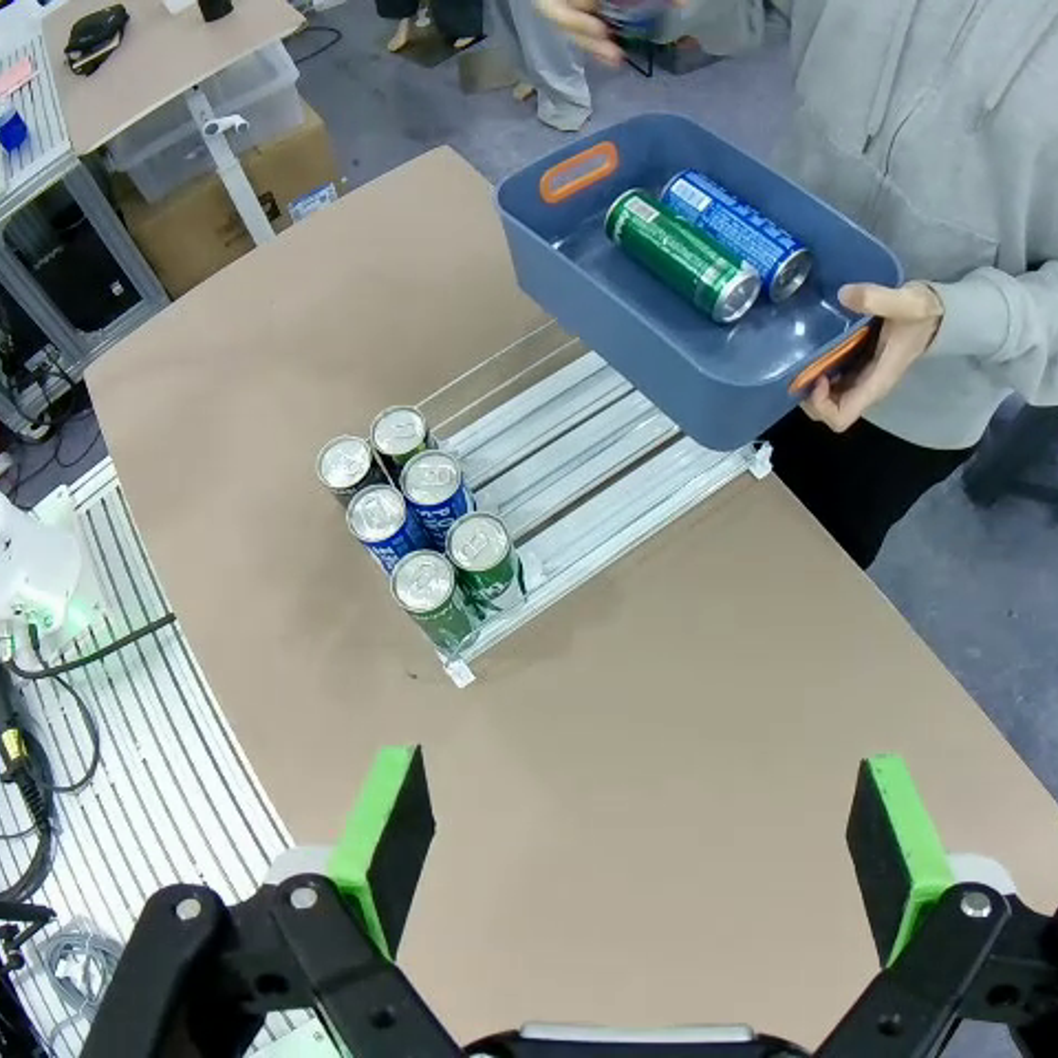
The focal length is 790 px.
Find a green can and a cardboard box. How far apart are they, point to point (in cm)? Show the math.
Green can: pixel (660, 241), depth ≈ 59.1 cm
Cardboard box: pixel (190, 232), depth ≈ 179.4 cm
Gap in the image plane ≈ 134.4 cm
Depth gap = 179.4 - 59.1 = 120.3 cm
Straight-line distance = sqrt(gap in the image plane^2 + depth gap^2) = sqrt(134.4^2 + 120.3^2) = 180.4 cm
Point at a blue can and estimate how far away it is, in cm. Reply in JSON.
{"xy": [695, 197], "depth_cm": 60.1}
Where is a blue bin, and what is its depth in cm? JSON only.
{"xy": [655, 336], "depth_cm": 51.4}
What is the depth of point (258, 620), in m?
0.746
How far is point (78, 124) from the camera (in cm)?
129.5
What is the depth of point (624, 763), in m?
0.696
